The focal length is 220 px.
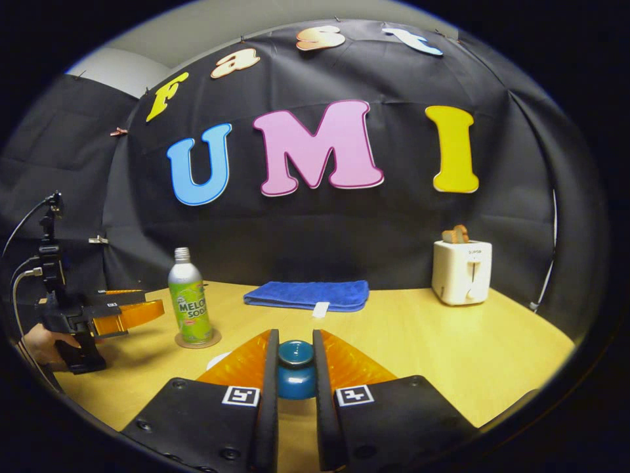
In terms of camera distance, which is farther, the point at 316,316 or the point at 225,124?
the point at 225,124

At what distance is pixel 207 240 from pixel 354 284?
1.977ft

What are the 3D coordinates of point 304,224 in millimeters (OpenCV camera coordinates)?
(-34, -44, 677)

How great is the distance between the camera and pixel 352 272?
26.79 inches

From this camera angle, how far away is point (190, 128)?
0.68 metres

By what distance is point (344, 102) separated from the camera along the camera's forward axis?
0.54 m

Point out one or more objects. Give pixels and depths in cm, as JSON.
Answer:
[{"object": "folded blue towel", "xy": [306, 294], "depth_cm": 61.7}, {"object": "blue teacup lid", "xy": [295, 371], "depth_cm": 9.8}, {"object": "bottle", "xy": [189, 305], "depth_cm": 30.8}, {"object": "wooden table", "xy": [431, 341], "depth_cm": 29.8}, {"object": "coaster", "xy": [199, 346], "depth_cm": 30.7}, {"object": "white toaster", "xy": [462, 263], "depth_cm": 39.8}]

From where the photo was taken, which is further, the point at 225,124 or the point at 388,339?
the point at 225,124

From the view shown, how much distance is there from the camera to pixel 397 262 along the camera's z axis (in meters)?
0.64

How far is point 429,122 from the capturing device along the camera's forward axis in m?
0.48

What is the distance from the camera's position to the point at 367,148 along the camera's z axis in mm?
564

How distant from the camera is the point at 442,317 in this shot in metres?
0.39

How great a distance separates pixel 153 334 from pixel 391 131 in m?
0.88

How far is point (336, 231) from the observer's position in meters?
0.66

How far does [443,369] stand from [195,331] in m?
0.43

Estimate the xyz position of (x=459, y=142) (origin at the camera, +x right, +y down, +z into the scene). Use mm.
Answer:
(430, -310, 454)

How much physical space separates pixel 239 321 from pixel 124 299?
0.978 ft

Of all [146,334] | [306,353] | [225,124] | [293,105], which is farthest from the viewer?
[225,124]
